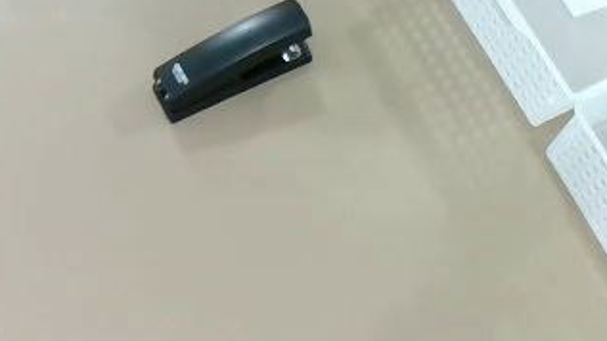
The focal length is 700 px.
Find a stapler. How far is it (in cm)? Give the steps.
Position in the image: (234, 60)
Endpoints: (155, 96), (308, 25)
Span in the image = sqrt((308 - 155)^2 + (96 - 25)^2) = 169 px
Physical span: about 11.7 cm
Depth = focal length * physical span / span in the image = 700 * 11.7 / 169 = 48.5 cm
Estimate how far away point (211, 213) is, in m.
0.462
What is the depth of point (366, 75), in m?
0.537
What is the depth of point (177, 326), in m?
0.427
